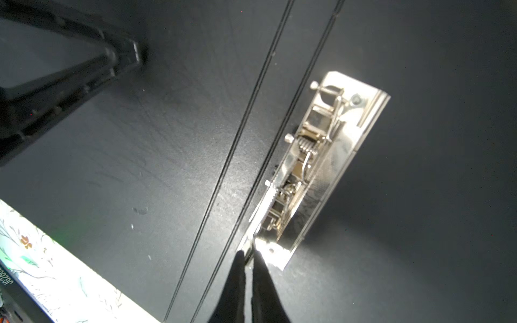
<question>What side-to-side motion aligns the claw with the metal clip?</question>
<answer>1.8 inches right</answer>
<question>How far ahead of your fingertips is the metal clip, counting only the way the gripper faces?</question>
<answer>Around 0.8 inches</answer>
<question>Which way, up or down in its own camera frame, should the end effector shift to point directly at the metal clip?</question>
<answer>Up</answer>
